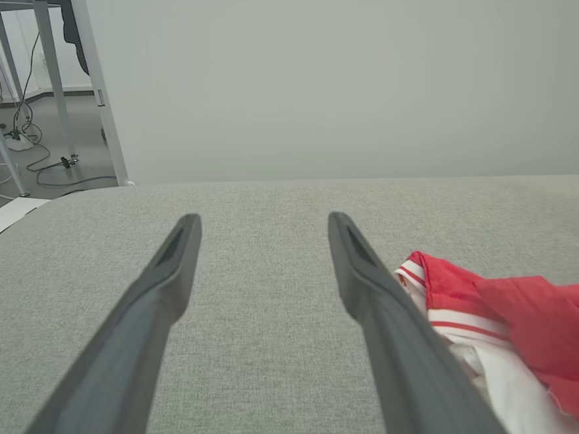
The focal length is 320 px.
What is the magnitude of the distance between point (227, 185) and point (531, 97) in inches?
24.36

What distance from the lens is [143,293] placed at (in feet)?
0.226

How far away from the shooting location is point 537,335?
20.8 cm

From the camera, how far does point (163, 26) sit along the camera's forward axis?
55.1 centimetres

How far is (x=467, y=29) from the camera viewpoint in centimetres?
58.0

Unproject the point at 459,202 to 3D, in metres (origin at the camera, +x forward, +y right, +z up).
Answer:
(0.425, 0.212, 0.019)

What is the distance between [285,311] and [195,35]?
1.763ft

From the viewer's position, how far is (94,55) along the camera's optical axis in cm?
57.3

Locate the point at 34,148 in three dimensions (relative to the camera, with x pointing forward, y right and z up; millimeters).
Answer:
(1610, -1424, 383)

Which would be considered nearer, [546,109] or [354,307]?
[354,307]

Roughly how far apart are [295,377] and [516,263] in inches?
9.43

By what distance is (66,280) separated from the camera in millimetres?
289

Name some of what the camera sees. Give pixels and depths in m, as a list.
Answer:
- garment (555,332): 0.199 m

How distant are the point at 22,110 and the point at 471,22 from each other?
248.1 centimetres

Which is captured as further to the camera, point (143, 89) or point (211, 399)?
point (143, 89)

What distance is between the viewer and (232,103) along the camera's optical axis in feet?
2.084

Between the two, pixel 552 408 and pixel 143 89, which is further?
pixel 143 89

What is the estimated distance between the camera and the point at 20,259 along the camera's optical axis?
0.319 metres
